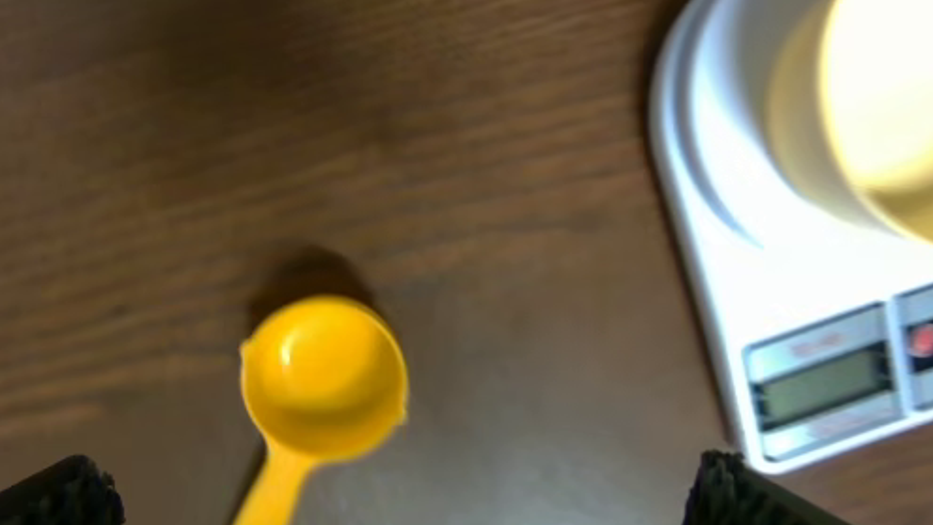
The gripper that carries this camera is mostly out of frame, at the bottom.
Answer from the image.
The axial distance from the jaws to the scale near column 723, row 322 is 15.5 centimetres.
Aligning the fingers with the bowl near column 930, row 95, as seen in the wrist camera, takes a vertical move of 3.3 centimetres up.
Lining my fingers up with the bowl near column 930, row 95 takes a sideways move of 20.8 centimetres to the right.
With respect to the fingers, the scale near column 723, row 322 is located on the right.
The lateral move that lines the hand up with the measuring spoon near column 324, row 377 is 3.6 centimetres to the left.
Depth-wise, along the approach, the bowl near column 930, row 95 lies in front of the fingers by 17.8 centimetres.
